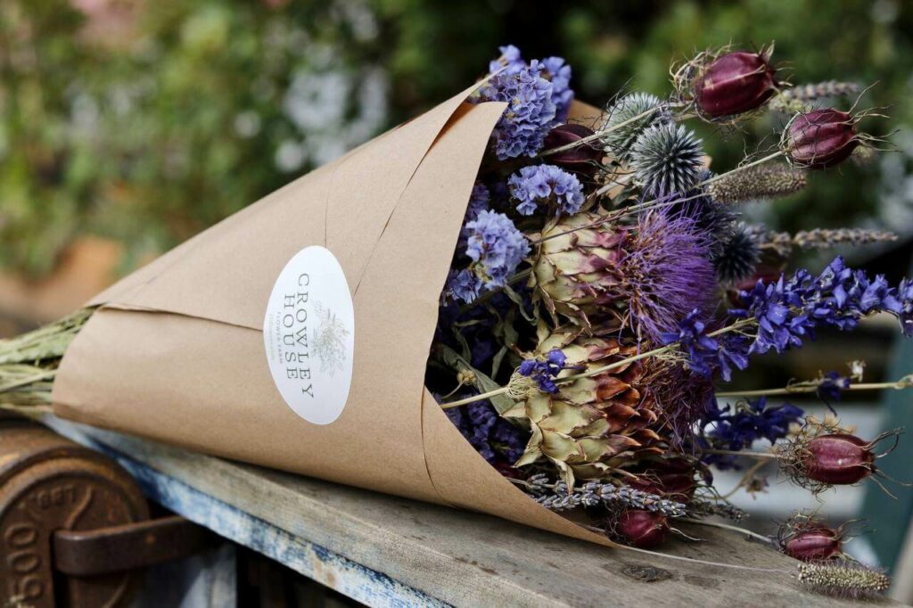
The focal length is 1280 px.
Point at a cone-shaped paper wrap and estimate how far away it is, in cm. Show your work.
Position in the image: (222, 303)
Opposite edges: (67, 417), (446, 275)
Apparent size = sqrt((446 - 67)^2 + (417 - 275)^2) = 405 px
Physical size ≈ 14.3 cm
Depth = focal length * physical size / apparent size = 1280 * 14.3 / 405 = 45.2 cm
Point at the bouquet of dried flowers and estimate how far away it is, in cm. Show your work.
Position in the image: (655, 305)
Opposite edges: (560, 59), (801, 579)
Apparent size = sqrt((801 - 560)^2 + (579 - 59)^2) = 573 px
Physical size ≈ 19.2 cm
Depth = focal length * physical size / apparent size = 1280 * 19.2 / 573 = 42.9 cm
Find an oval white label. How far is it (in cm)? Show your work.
Position in the image: (310, 335)
Opposite edges: (308, 248), (314, 423)
Apparent size = sqrt((314 - 308)^2 + (423 - 248)^2) = 175 px
Physical size ≈ 6.0 cm
Depth = focal length * physical size / apparent size = 1280 * 6.0 / 175 = 43.9 cm
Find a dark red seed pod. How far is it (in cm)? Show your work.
Position in the image: (735, 84)
Opposite edges: (695, 101), (774, 68)
Apparent size = sqrt((774 - 695)^2 + (101 - 68)^2) = 86 px
Physical size ≈ 2.8 cm
Depth = focal length * physical size / apparent size = 1280 * 2.8 / 86 = 41.7 cm
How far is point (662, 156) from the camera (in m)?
0.433
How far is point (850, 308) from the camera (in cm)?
39.3
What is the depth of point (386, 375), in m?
0.420
